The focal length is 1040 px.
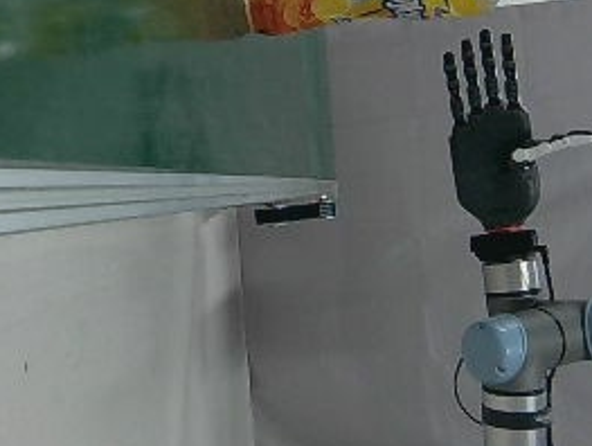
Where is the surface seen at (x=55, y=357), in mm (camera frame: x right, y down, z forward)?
(-203, 112, 884)

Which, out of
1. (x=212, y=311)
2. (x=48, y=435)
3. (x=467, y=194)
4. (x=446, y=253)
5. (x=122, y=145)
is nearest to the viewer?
(x=122, y=145)

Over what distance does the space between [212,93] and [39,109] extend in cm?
32.1

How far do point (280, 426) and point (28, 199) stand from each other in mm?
1523

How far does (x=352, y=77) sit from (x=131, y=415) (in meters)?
0.82

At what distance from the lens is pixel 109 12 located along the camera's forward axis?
0.40 metres

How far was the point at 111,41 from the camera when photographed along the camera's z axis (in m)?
0.41

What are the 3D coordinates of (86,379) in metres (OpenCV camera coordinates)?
(-0.191, 0.142, 0.958)

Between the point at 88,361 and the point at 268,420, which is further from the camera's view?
the point at 268,420

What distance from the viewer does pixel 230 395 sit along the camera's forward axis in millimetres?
1630

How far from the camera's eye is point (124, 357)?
108.1 cm

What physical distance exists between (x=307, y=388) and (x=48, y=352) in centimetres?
95.4

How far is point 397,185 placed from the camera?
172.6cm

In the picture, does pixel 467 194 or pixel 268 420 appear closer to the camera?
pixel 467 194

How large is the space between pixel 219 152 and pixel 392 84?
1110 millimetres

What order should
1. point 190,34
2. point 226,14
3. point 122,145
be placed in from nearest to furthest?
point 122,145 → point 190,34 → point 226,14

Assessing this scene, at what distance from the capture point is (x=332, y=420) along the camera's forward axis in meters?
1.78

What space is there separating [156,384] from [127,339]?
0.12 m

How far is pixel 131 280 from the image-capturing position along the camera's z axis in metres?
1.11

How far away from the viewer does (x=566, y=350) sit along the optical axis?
1263 millimetres

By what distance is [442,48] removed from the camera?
170.8 centimetres

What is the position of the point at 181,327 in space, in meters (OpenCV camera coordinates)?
(-0.147, 0.132, 1.335)

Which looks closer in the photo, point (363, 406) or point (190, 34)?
point (190, 34)
